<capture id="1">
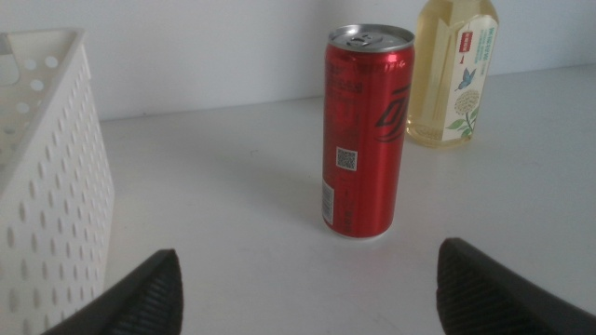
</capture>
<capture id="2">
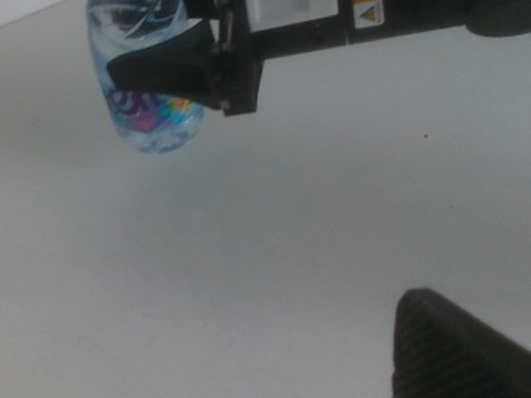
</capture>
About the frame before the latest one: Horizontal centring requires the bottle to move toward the left.
